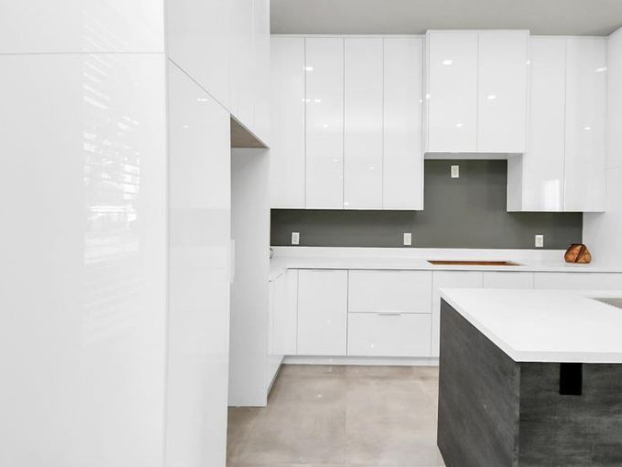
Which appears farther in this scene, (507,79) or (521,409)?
(507,79)

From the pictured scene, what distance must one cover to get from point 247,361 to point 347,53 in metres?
2.57

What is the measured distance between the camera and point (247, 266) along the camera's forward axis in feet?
9.46

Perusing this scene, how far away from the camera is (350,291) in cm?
361

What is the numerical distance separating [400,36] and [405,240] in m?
1.79

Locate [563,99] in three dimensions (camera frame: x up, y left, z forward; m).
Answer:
(1.12, -2.12, 3.59)

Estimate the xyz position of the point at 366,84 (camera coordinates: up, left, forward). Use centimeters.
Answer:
(127, -48, 375)

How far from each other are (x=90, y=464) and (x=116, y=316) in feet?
1.43

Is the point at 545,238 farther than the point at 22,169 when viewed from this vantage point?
Yes

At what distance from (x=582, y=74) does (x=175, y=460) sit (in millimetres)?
3994

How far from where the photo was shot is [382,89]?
3748 millimetres

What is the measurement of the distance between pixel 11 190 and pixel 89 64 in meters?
0.42

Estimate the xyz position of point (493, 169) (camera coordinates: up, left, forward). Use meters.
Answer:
(0.59, -1.70, 4.04)

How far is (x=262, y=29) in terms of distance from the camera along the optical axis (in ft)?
8.32

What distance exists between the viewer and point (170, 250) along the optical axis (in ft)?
4.37

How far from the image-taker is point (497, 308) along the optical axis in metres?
1.77

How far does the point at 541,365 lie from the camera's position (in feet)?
4.41

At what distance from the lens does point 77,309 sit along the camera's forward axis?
4.40 ft

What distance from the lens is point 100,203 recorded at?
1313 mm

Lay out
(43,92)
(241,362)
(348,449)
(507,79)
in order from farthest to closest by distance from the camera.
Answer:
(507,79), (241,362), (348,449), (43,92)

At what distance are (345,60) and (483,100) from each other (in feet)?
3.94

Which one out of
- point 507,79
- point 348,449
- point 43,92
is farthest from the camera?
point 507,79
